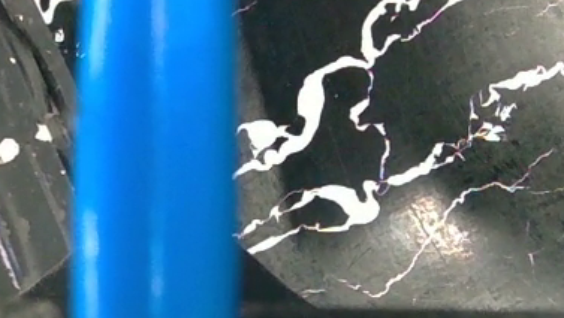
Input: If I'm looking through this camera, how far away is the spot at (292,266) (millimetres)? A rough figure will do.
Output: About 290mm.
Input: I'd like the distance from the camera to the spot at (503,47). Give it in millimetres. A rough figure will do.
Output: Looks like 249mm.
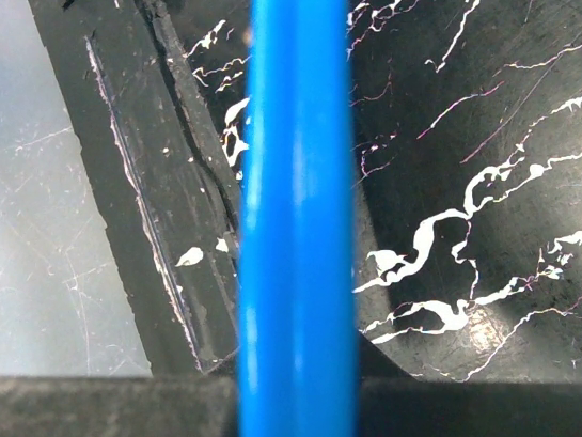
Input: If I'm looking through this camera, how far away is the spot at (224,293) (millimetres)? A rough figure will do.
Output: About 353mm.
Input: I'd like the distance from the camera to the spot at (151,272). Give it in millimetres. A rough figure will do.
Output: Looks like 391mm.
